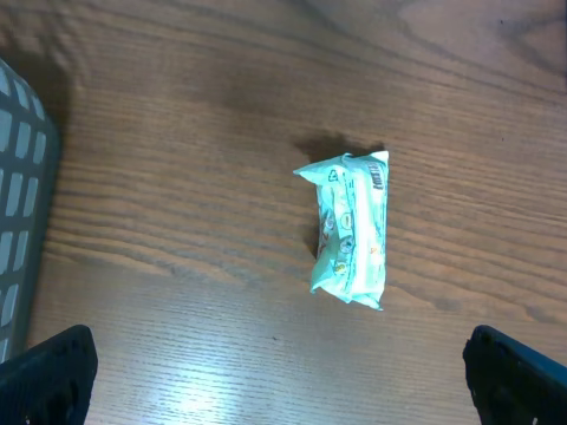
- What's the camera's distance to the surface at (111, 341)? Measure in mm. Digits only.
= 303
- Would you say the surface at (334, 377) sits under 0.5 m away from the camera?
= yep
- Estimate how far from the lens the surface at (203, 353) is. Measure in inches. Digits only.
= 12.1
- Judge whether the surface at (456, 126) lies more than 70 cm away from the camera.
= nope
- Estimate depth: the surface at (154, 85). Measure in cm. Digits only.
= 31.8
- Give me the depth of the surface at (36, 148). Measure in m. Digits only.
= 0.264
